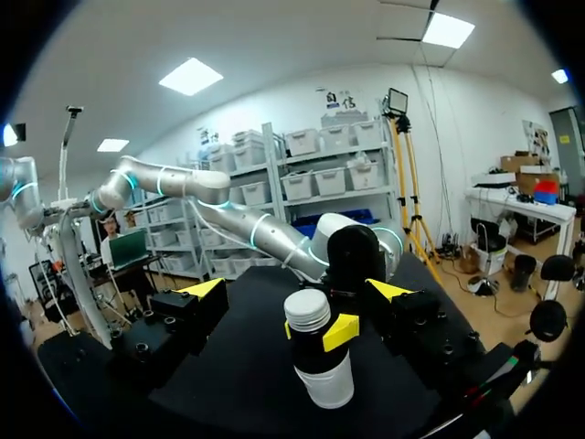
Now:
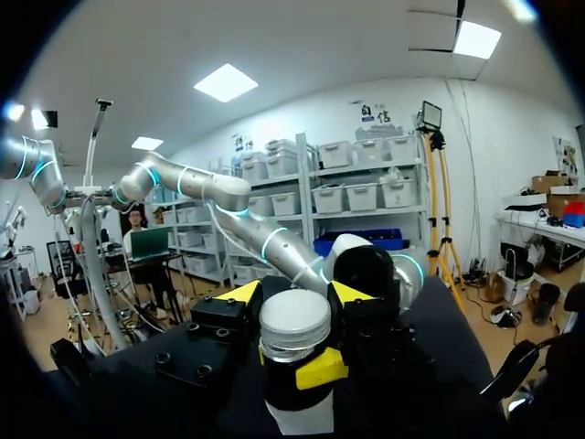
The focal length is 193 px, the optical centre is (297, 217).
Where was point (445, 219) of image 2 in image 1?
[414, 197]
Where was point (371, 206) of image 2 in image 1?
[340, 189]
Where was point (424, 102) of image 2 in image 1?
[390, 89]
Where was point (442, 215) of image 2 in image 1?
[411, 194]
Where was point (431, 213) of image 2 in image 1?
[400, 193]
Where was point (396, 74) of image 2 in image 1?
[362, 61]
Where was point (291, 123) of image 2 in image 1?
[256, 113]
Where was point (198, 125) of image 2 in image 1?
[163, 122]
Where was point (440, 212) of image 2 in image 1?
[408, 192]
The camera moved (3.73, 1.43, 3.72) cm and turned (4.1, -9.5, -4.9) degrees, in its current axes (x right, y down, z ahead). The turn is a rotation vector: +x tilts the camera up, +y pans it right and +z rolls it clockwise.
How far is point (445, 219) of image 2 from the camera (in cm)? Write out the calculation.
Match in image 1: (414, 197)
Lens distortion: too large to triangulate
Depth by eye ≈ 140.6 cm
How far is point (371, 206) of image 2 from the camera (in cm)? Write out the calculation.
Match in image 1: (340, 189)
Lens distortion: small
Without the rotation = (340, 189) rotated by (-4.1, 9.5, 4.9) degrees = (377, 207)
Parallax in x = 377 - 371 = 6 px, too small to triangulate
Depth by eye ≈ 157.8 cm
